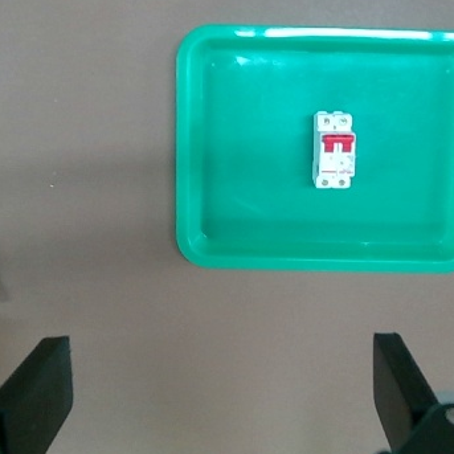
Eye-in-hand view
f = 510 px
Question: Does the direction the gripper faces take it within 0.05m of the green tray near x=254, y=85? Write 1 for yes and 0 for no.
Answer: 0

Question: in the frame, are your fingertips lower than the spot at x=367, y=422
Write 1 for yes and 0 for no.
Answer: 0

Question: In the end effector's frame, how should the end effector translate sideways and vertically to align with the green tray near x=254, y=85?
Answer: right: 0.013m, then up: 0.091m

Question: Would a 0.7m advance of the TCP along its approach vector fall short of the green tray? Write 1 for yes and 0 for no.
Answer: 0

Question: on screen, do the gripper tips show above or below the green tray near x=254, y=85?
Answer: below

